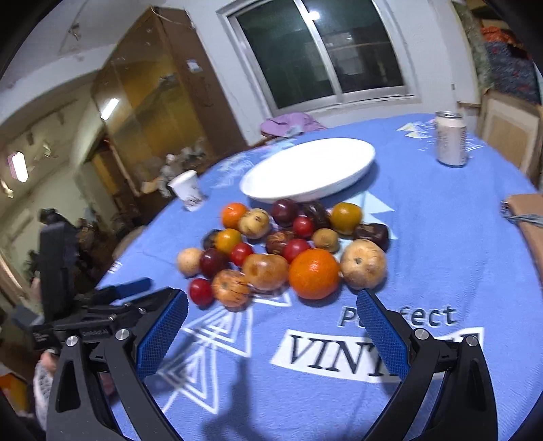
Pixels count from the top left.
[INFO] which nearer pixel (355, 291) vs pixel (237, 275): Pixel (355, 291).
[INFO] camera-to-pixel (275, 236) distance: 24.6 cm.
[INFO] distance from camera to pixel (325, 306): 17.1 cm.
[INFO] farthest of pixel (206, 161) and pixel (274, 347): Pixel (206, 161).
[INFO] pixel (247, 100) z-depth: 136.4 cm.
